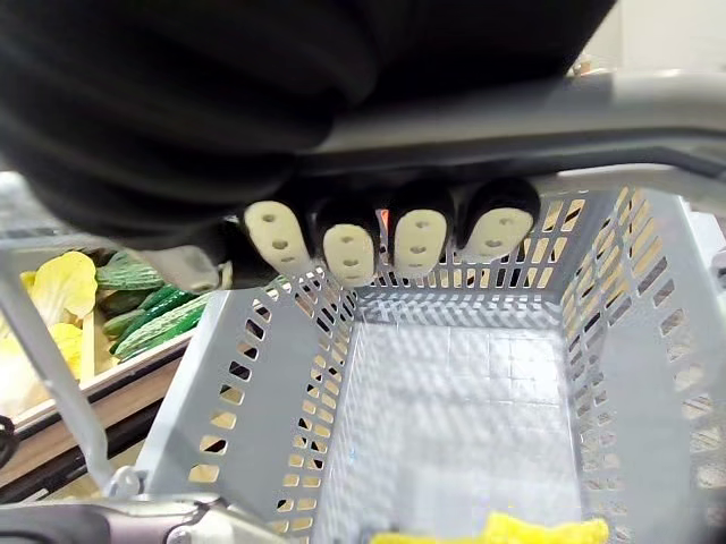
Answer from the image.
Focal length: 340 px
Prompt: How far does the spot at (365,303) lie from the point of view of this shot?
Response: 387 millimeters or so.

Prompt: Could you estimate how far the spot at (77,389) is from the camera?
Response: Somewhere near 179 millimeters.

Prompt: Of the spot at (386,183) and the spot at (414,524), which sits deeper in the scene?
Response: Looks like the spot at (414,524).

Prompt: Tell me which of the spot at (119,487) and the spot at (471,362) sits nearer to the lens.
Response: The spot at (119,487) is nearer.

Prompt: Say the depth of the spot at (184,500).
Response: The spot at (184,500) sits about 101 millimeters away.

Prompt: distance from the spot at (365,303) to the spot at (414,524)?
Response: Just about 208 millimeters.

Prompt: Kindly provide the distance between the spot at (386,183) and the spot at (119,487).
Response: Roughly 167 millimeters.

